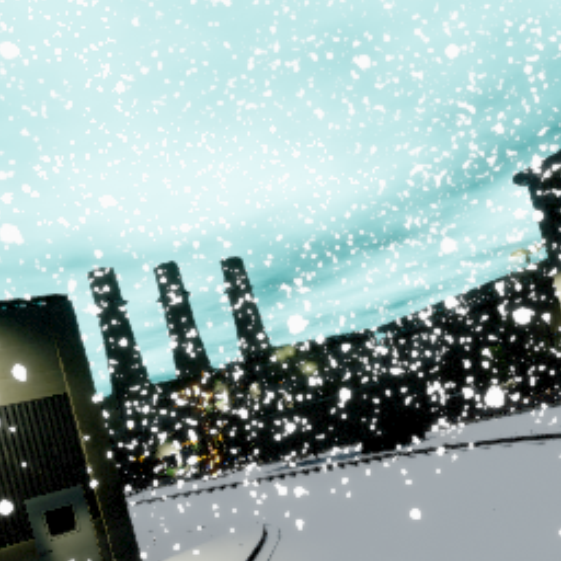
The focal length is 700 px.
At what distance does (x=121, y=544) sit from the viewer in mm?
18865

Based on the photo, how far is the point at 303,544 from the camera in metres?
17.0

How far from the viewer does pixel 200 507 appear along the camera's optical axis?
1466 inches

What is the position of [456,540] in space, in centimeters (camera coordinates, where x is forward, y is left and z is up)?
(1262, -342, -504)

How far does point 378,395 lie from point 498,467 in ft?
51.0

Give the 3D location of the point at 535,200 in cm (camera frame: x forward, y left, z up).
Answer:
(4958, -1844, 544)

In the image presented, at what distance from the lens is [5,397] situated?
62.2 ft

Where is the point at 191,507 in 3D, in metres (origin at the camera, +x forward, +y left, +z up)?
(38.91, 4.85, -12.98)

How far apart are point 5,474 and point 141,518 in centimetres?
2498

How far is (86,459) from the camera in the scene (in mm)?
19331

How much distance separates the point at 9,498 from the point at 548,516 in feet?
43.6

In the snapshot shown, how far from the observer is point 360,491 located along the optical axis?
78.8 ft

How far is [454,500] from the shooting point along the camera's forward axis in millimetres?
16861

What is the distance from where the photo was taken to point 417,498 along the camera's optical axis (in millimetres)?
18913

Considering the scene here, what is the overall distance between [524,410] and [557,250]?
16.0 m

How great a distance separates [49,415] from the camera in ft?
63.4

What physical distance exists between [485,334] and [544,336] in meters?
5.86
